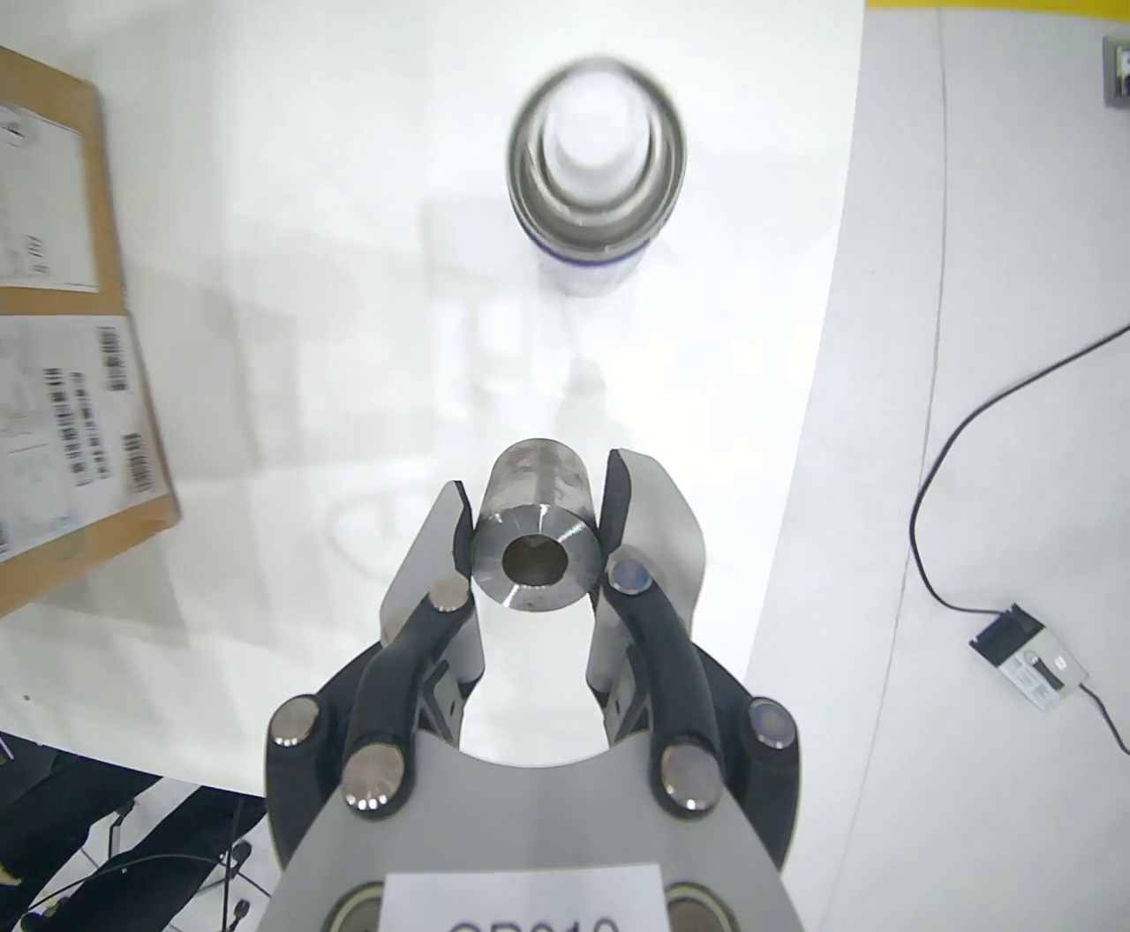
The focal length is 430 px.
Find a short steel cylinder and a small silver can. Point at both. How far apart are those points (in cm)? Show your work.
Short steel cylinder: pixel (533, 557), depth ~ 11.2 cm
Small silver can: pixel (596, 207), depth ~ 9.9 cm
Gap across the image ~ 8.7 cm
Depth gap = 11.2 - 9.9 = 1.3 cm
Distance = sqrt(gap across the image**2 + depth gap**2) = sqrt(8.7**2 + 1.3**2) = 8.8 cm
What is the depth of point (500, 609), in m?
0.262
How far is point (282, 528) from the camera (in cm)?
26.0
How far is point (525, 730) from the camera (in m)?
0.289
